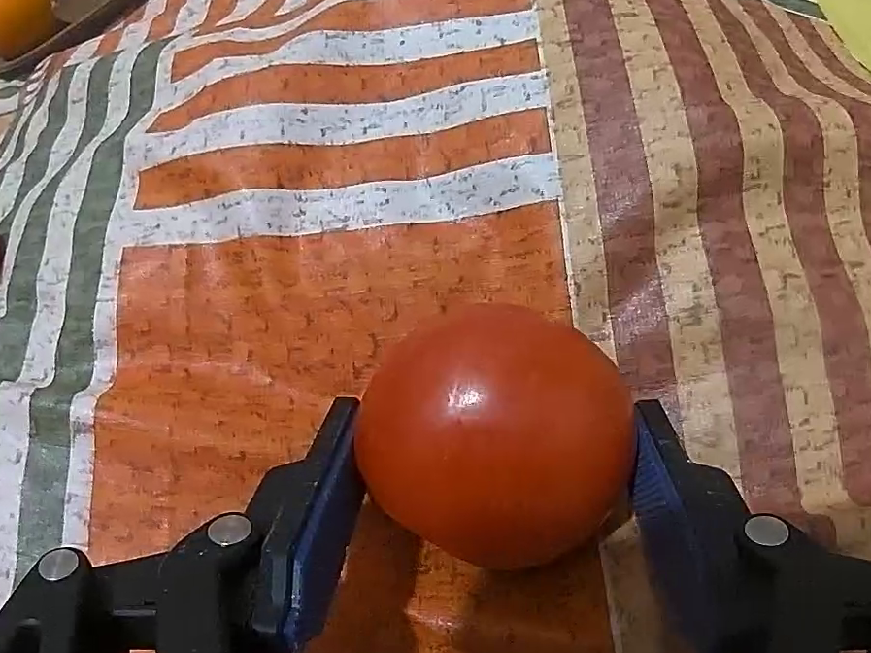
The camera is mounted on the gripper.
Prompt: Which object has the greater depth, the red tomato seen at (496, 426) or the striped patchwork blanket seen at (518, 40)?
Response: The striped patchwork blanket.

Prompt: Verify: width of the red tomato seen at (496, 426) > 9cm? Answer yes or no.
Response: No.

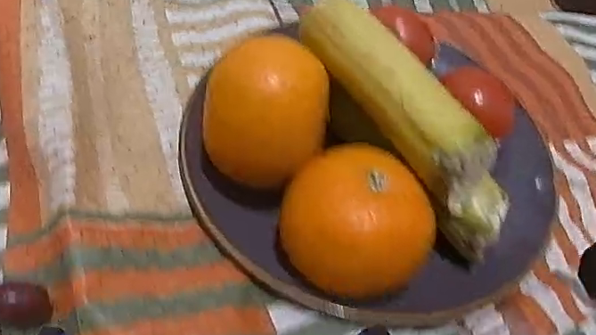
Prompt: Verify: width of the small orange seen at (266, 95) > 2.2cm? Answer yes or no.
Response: Yes.

